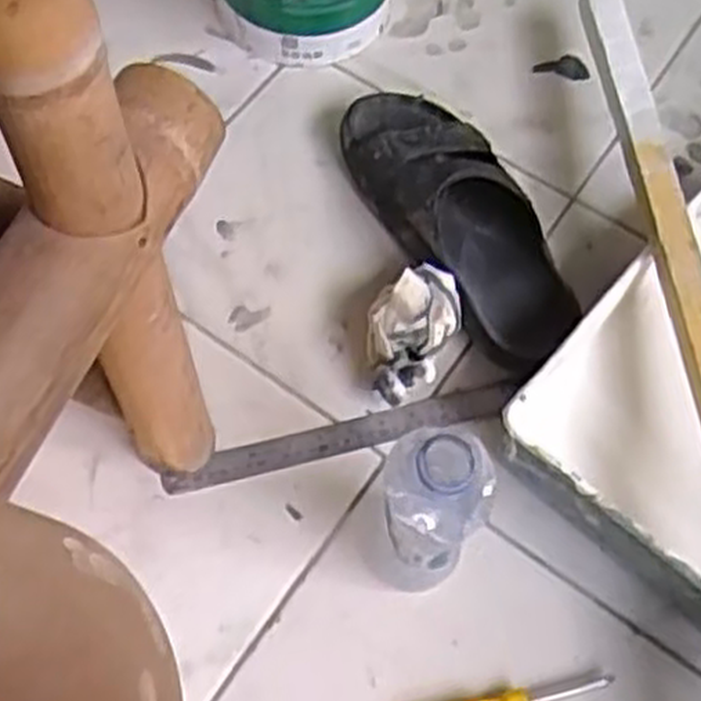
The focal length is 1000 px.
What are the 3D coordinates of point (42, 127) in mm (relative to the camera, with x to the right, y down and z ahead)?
(-129, -93, 404)

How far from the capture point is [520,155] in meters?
0.91

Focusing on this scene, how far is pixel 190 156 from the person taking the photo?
1.689 ft

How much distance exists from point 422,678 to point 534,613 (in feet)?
0.30

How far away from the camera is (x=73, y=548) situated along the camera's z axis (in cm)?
29.7

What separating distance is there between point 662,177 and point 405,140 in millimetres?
208

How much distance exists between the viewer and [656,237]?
2.621ft

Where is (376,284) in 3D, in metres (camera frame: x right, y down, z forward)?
(0.022, -0.056, 0.841)

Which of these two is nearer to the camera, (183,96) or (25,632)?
(25,632)

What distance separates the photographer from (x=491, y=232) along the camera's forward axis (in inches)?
33.22

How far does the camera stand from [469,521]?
60.5cm

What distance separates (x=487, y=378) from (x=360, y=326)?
110 millimetres

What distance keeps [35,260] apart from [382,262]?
42.8cm

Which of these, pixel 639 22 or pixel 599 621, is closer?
pixel 599 621

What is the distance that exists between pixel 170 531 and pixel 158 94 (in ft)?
1.26

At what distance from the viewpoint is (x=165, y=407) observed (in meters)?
0.65

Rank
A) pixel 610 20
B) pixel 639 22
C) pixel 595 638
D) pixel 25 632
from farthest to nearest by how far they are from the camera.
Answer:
1. pixel 639 22
2. pixel 610 20
3. pixel 595 638
4. pixel 25 632

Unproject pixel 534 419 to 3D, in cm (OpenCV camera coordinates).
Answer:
(13.0, 4.8, 73.8)

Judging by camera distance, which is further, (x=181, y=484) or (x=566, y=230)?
(x=566, y=230)

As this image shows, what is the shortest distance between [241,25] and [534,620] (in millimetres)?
574

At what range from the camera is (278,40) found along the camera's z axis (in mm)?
918

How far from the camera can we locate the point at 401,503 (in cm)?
60.2

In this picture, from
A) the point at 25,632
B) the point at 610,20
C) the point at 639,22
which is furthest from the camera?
the point at 639,22
